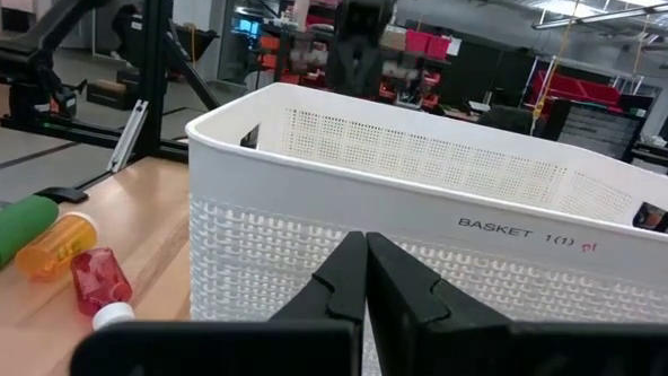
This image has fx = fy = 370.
<question>Estimate depth: pixel column 336, row 285. Tell me briefly.</question>
<answer>Looks like 2.8 inches.</answer>
<question>in the picture how much farther away pixel column 159, row 26 is than pixel column 244, row 302
Tell me briefly.</question>
<answer>Pixel column 159, row 26 sits 17.6 inches further back.</answer>
<question>Estimate, in the real 3D scene, the distance from pixel column 336, row 285 to pixel column 631, row 128. Tell me briefly.</question>
<answer>Close to 102.6 inches.</answer>
<question>Which of pixel column 631, row 128 and pixel column 298, row 223 is the camera farther from? Tell me briefly.</question>
<answer>Pixel column 631, row 128 is more distant.</answer>
<question>Please tell me the depth of pixel column 353, row 297 as seen from the camera. Tell me briefly.</question>
<answer>Approximately 2.6 inches.</answer>
<question>Please compute the straight-line distance between pixel column 353, row 297 and pixel column 287, row 40. Tell me briefly.</question>
<answer>Best guess: 95.1 inches.</answer>
